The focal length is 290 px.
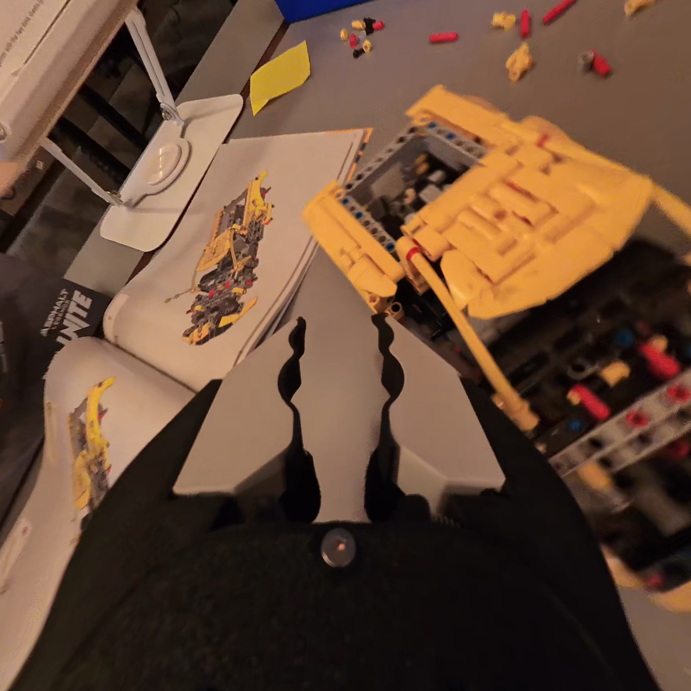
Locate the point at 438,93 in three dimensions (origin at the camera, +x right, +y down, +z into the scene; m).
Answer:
(0.050, -0.137, 0.157)

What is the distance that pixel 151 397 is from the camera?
20.3 centimetres

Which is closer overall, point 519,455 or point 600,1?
point 519,455

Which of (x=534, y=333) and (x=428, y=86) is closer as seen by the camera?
(x=534, y=333)

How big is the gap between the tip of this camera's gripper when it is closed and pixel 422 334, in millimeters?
42

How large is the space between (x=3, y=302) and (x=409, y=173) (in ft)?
1.18

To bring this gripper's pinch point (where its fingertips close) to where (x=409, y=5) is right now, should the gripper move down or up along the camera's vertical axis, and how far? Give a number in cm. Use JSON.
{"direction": "up", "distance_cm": 31.3}

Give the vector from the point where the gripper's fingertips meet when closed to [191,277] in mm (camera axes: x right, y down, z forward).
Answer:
(-144, -49, 119)

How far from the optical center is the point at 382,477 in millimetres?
160

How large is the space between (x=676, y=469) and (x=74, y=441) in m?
0.36

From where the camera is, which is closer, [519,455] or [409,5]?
[519,455]

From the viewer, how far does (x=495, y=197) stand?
111mm

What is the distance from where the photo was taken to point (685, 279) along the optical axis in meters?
0.10

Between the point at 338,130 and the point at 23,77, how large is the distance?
0.23m

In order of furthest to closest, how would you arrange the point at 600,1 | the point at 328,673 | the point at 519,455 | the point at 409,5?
the point at 409,5 > the point at 600,1 > the point at 519,455 > the point at 328,673

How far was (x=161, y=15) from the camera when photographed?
7.180 feet

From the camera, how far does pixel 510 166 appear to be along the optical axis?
0.11 metres

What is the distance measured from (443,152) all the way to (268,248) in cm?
15.9

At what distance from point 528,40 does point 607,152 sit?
0.396 ft

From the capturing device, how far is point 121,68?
1.77 meters

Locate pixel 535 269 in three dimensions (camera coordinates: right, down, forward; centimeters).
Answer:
(6.3, -2.5, 9.6)

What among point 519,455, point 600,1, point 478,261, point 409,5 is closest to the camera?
point 519,455

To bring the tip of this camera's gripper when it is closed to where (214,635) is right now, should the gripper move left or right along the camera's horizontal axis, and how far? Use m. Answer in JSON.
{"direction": "left", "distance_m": 0.018}

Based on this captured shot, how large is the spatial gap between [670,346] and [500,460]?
8.8cm

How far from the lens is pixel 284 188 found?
0.27m

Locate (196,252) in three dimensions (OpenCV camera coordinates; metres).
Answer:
(-0.149, -0.093, 0.290)

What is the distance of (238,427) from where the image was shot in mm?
76
